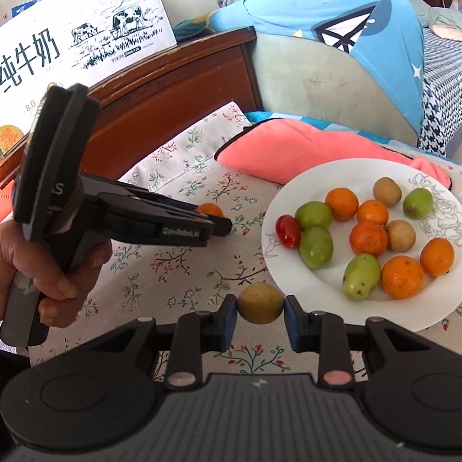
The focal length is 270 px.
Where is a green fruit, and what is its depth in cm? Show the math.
Position in the image: (316, 244)
Edges: (315, 226), (315, 268)
Size in pixels = 268 − 226 = 42 px
Real size ≈ 3.4 cm
Depth = focal length × real size ÷ size in pixels = 270 × 3.4 ÷ 42 = 21.9 cm
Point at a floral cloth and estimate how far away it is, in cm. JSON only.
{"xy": [129, 291], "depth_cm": 25.5}
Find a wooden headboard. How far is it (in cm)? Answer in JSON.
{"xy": [152, 100], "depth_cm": 34.9}
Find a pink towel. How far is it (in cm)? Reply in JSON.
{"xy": [275, 150], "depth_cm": 31.8}
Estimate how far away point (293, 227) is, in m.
0.222
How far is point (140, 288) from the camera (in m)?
0.254
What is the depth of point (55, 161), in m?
0.085
